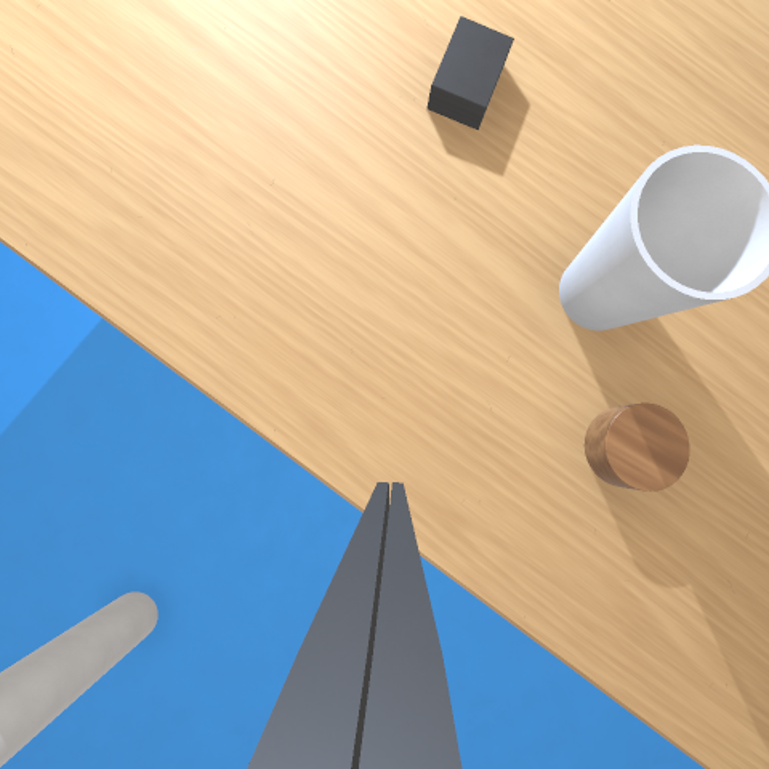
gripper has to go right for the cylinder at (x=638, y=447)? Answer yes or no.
yes
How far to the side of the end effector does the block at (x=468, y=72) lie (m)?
right: 0.032 m
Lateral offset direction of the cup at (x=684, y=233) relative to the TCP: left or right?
right
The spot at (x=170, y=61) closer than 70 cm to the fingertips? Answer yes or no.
yes
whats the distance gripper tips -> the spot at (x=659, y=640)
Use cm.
22.3 cm
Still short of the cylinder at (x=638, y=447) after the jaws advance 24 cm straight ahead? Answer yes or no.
no
